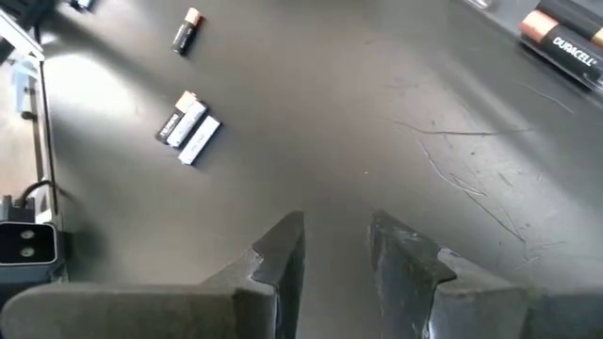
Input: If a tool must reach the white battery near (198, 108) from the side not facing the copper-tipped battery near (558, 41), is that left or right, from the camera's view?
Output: Left.
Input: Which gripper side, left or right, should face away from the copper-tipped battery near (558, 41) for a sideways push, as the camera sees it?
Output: Left.
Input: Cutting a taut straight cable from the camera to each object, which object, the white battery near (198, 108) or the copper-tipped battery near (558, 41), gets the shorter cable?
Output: The copper-tipped battery.
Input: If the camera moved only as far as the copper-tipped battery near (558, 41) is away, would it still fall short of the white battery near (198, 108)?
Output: Yes.
